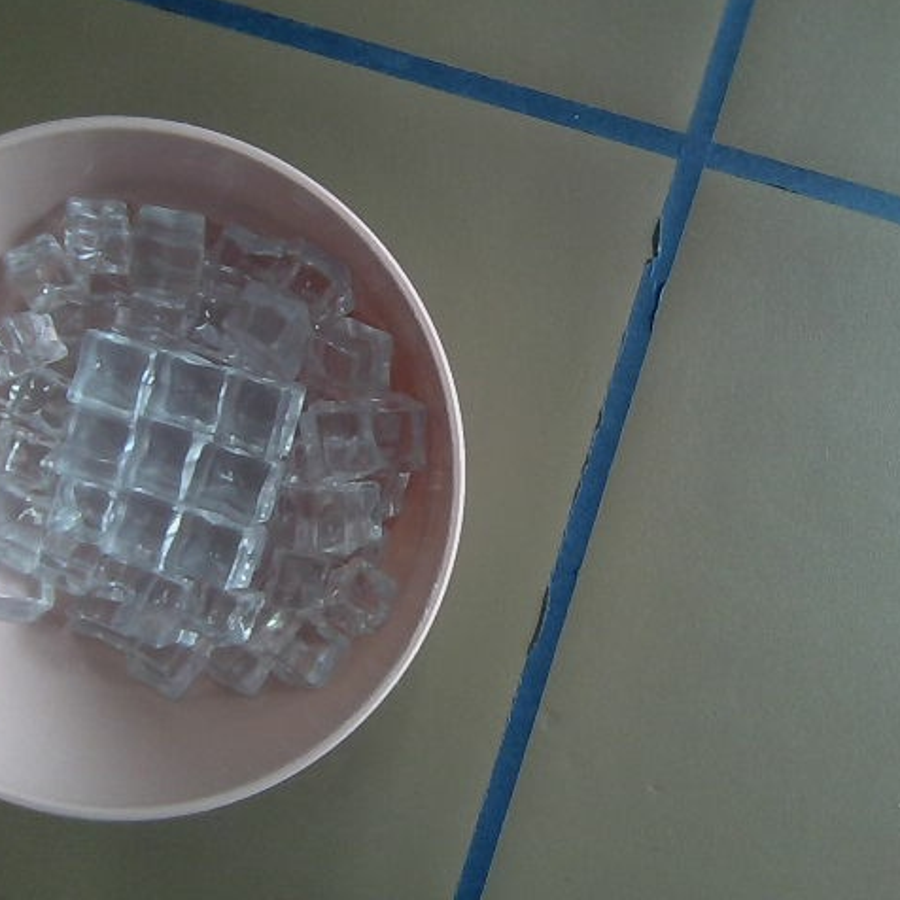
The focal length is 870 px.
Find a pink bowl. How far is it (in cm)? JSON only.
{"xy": [29, 711], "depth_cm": 28.8}
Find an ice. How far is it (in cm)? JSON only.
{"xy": [8, 596], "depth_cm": 30.0}
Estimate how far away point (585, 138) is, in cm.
33.7
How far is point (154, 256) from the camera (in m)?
0.292
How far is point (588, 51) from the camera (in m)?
0.336
